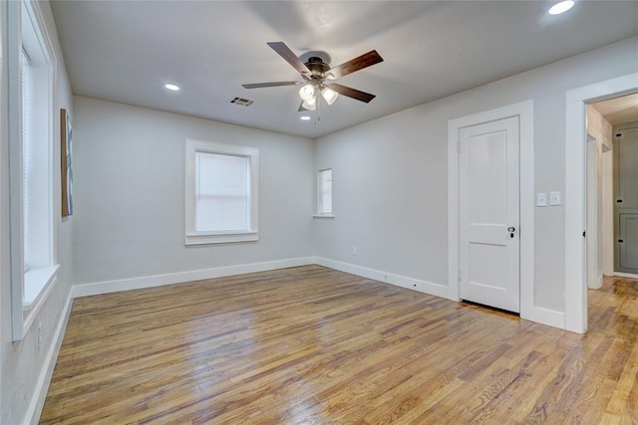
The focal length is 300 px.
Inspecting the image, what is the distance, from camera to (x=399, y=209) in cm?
440

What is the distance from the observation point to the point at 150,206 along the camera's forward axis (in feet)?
14.2

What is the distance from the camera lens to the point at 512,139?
3186 millimetres

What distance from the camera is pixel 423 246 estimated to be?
4.09 metres

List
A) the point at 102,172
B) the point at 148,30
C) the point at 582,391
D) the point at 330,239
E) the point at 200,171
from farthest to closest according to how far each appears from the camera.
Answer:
the point at 330,239 > the point at 200,171 > the point at 102,172 > the point at 148,30 > the point at 582,391

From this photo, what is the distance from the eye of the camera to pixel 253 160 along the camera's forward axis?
17.3 feet

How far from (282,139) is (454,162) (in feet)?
10.4

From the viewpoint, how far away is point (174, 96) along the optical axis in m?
3.79

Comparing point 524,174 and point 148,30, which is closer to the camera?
point 148,30

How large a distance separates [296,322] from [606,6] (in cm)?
354

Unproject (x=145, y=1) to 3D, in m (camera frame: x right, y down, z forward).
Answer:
(-1.21, -1.47, 2.06)

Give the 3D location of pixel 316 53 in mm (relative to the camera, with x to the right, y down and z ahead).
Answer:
(-23, -1444, 2682)

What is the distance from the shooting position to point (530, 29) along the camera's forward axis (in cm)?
235

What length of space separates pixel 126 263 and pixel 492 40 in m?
4.99

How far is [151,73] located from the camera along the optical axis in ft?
10.3

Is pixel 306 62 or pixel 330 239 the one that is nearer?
pixel 306 62

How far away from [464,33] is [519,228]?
2019 mm

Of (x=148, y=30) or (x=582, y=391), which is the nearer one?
(x=582, y=391)

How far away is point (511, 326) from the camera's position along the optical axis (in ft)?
9.48

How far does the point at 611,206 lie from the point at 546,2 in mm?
4567

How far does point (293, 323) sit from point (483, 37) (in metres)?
3.08

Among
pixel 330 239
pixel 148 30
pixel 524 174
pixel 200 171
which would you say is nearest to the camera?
pixel 148 30

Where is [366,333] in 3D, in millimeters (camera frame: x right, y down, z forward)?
(435, 1118, 2723)
